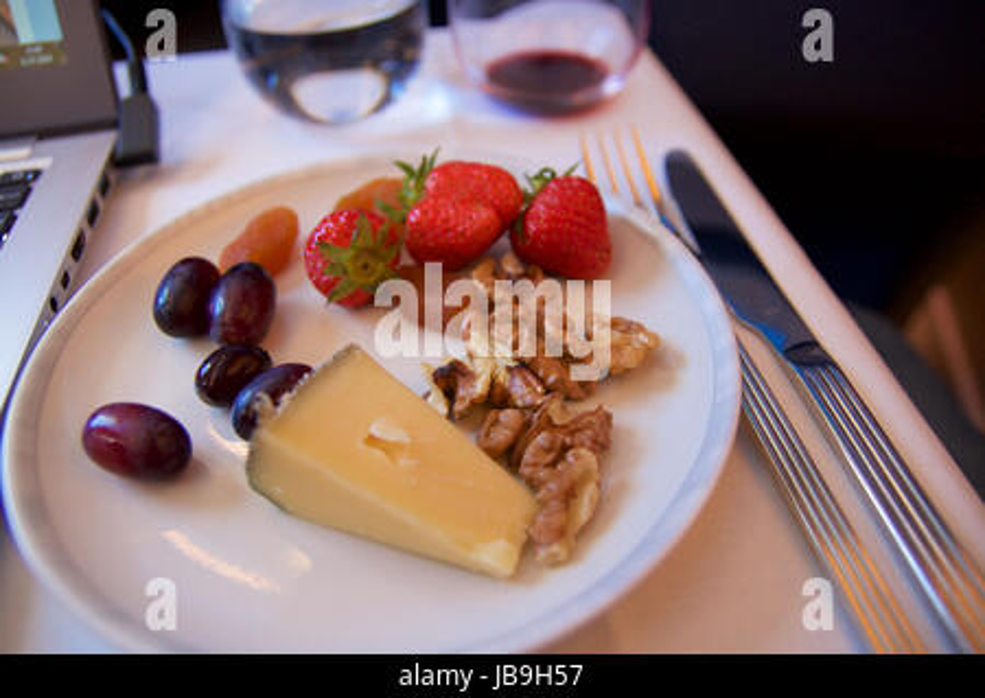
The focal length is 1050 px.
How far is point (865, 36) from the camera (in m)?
0.410
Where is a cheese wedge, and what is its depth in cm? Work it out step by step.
Position in the image: (388, 469)
Endpoints: (276, 414), (526, 537)
Size in the image = √((526 − 276)² + (537 − 414)²) = 279 px
Real size ≈ 6.2 cm
Depth = focal length × real size ÷ size in the image = 1050 × 6.2 ÷ 279 = 23.3 cm
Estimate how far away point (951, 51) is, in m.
0.398
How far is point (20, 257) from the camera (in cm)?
31.1
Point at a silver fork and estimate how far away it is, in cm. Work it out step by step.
Position in the image: (786, 456)
Endpoints: (598, 136), (900, 648)
Size in the image = √((900 − 598)² + (648 − 136)²) = 594 px
Real size ≈ 13.4 cm
Depth = focal length × real size ÷ size in the image = 1050 × 13.4 ÷ 594 = 23.7 cm
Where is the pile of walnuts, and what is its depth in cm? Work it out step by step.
Position in the image: (539, 412)
Endpoints: (500, 261), (570, 556)
Size in the image = √((570 − 500)² + (556 − 261)²) = 303 px
Real size ≈ 7.4 cm
Depth = focal length × real size ÷ size in the image = 1050 × 7.4 ÷ 303 = 25.6 cm
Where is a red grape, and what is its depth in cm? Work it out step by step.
Position in the image: (136, 440)
Endpoints: (84, 427), (189, 456)
Size in the image = √((189 − 84)² + (456 − 427)²) = 109 px
Real size ≈ 2.5 cm
Depth = focal length × real size ÷ size in the image = 1050 × 2.5 ÷ 109 = 24.1 cm
